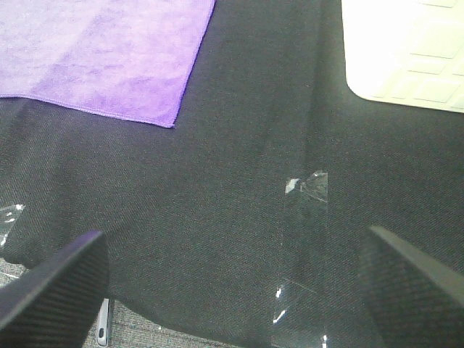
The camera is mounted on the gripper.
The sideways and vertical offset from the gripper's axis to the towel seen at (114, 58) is 15 centimetres to the left and 3 centimetres up.
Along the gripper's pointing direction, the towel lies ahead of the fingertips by 41 centimetres.
